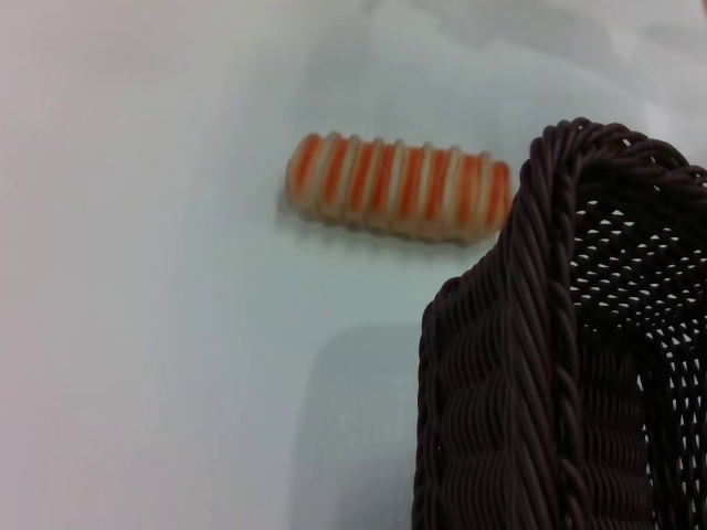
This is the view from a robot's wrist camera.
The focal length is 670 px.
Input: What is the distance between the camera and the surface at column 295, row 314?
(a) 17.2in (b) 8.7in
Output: b
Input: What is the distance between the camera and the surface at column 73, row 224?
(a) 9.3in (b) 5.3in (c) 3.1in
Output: a
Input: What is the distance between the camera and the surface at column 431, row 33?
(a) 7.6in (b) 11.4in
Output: b
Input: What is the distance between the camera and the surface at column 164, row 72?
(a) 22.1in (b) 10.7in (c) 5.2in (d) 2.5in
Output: b
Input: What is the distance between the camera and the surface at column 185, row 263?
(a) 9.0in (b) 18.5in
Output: a
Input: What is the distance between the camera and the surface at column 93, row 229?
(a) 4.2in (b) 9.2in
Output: b
